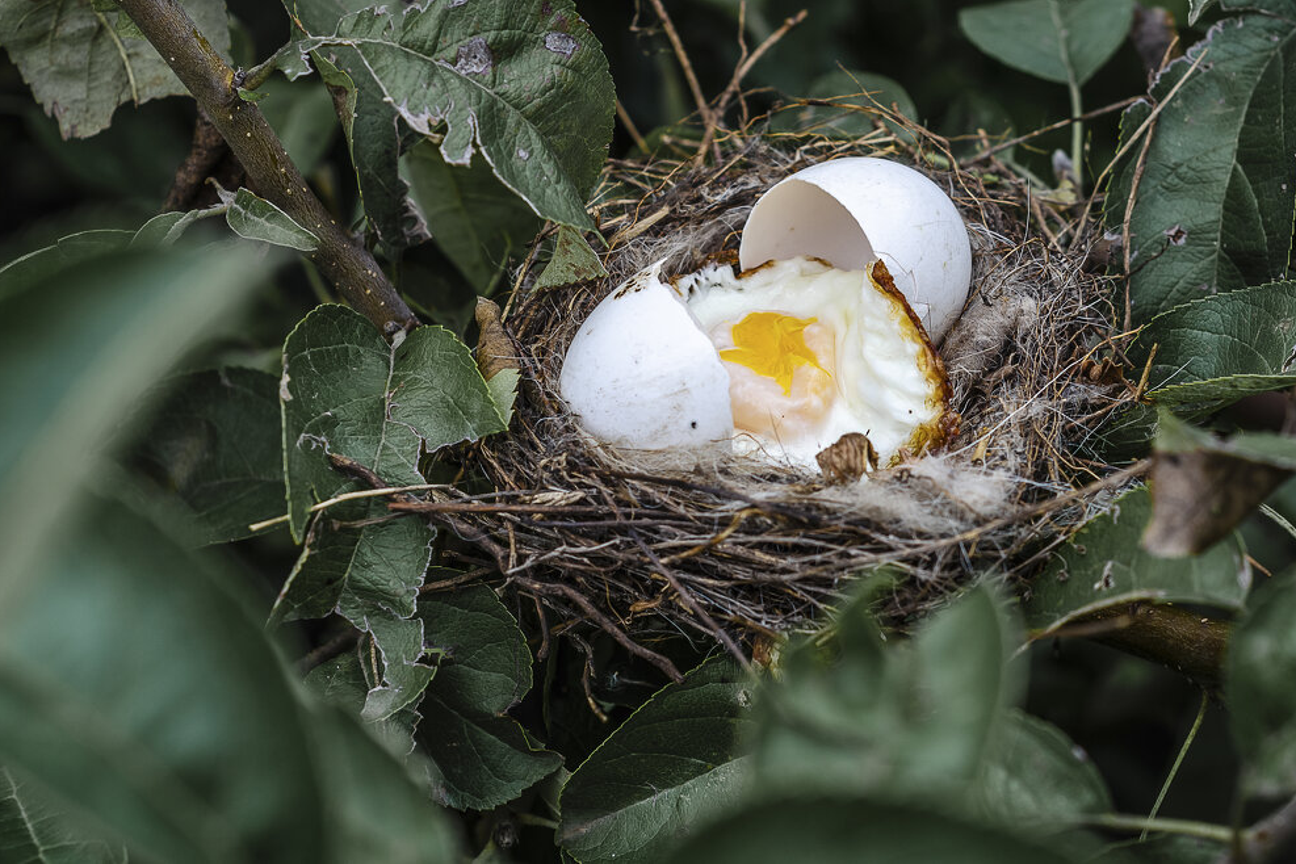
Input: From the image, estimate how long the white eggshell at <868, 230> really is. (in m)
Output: Roughly 0.045 meters.
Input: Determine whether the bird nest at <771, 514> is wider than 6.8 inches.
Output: No.
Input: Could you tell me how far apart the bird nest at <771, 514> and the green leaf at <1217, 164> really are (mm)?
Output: Roughly 110 millimeters.
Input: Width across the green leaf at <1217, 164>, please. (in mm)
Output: Roughly 35 millimeters.
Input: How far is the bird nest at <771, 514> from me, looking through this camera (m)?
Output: Roughly 0.239 meters.
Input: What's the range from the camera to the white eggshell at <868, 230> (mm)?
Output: Roughly 273 millimeters.
